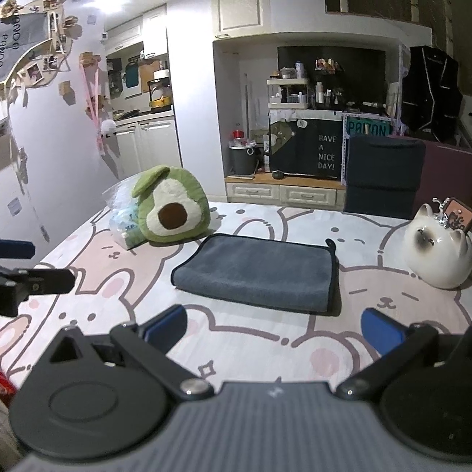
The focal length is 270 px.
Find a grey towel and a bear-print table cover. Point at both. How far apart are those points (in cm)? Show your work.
Grey towel: pixel (241, 269), depth ≈ 50.9 cm
Bear-print table cover: pixel (230, 341), depth ≈ 38.9 cm
Difference in the image plane ≈ 10.1 cm
Depth difference = 50.9 − 38.9 = 12.0 cm
Straight-line distance = √(difference in the image plane² + depth difference²) = √(10.1² + 12.0²) = 15.7 cm
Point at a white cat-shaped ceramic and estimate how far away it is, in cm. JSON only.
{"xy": [437, 253], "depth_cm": 43.2}
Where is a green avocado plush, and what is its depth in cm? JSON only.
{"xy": [173, 203], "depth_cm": 58.2}
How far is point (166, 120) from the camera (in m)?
2.14
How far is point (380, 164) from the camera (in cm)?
114.9
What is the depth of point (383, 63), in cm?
177.3
